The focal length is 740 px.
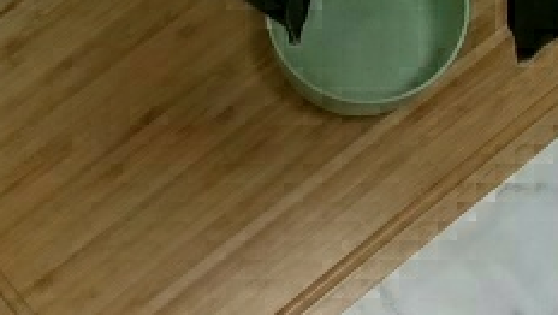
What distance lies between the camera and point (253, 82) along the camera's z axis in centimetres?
46.6

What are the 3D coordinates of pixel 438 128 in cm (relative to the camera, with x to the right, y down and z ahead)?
(10.0, -1.8, 46.6)

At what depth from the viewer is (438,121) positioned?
1.530 feet

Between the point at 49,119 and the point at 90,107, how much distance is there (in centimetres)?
2.6

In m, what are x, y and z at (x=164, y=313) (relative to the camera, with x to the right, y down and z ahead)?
(-0.068, 0.094, 0.441)

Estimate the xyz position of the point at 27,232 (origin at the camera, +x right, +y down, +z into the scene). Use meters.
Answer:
(-0.152, 0.045, 0.447)

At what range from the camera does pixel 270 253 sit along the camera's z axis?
44.8cm

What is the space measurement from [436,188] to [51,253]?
23.9 cm

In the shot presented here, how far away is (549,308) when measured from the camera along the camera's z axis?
17.99 inches

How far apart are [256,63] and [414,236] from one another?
0.146 metres

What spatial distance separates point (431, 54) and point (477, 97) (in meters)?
0.041

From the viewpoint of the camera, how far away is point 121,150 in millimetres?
457

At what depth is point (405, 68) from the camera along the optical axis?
18.23 inches

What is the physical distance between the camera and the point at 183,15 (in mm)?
473

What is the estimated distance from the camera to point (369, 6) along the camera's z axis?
47.0cm

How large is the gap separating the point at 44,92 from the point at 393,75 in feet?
0.714

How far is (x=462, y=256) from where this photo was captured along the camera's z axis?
46.2cm

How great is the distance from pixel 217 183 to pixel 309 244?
0.067 meters
